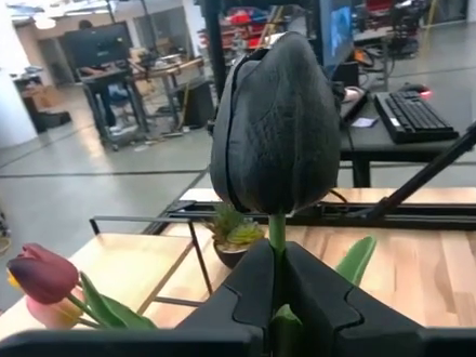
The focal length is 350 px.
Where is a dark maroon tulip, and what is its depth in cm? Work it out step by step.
Pixel: (43, 273)
Edge pixels: (22, 252), (66, 295)
Size in pixels = sqrt((66 - 22)**2 + (295 - 252)**2) = 62 px
Actual size ~ 4.2 cm
Depth = focal length * actual size / size in pixels = 350 * 4.2 / 62 = 23.7 cm
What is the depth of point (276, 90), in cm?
8.7
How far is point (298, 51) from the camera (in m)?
0.089
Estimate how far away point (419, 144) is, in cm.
94.5
